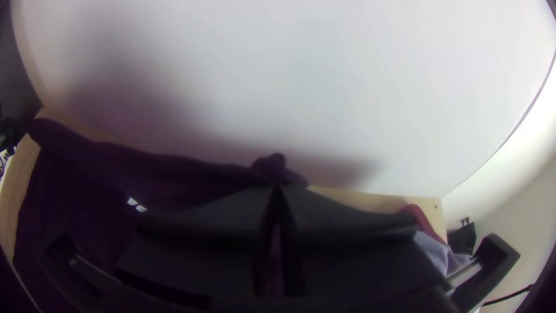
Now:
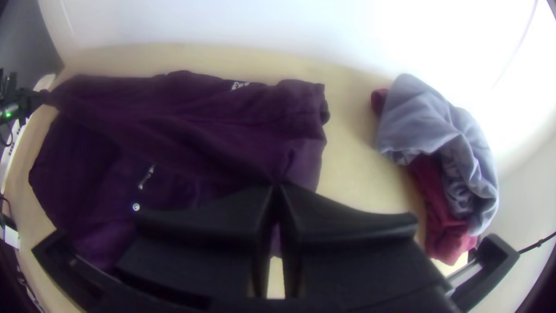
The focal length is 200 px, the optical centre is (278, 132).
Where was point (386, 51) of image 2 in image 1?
[378, 138]
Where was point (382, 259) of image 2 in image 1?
on the gripper
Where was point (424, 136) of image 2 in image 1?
out of view
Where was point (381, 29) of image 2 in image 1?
[376, 114]
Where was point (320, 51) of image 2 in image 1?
[291, 141]
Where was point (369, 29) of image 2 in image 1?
[359, 115]
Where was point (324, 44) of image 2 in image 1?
[296, 134]
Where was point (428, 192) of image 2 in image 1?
out of view
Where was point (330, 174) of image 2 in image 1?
out of view
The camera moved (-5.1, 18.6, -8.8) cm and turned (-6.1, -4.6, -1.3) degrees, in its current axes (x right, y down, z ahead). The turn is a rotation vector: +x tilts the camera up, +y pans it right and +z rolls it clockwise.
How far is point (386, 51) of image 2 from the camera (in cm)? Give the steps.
In image 1: (378, 138)
Lens distortion: too large to triangulate
Estimated depth ≈ 42.2 cm
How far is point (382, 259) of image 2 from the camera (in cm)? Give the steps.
In image 1: it moves with the camera, so can't triangulate
Estimated depth ≈ 3.4 cm
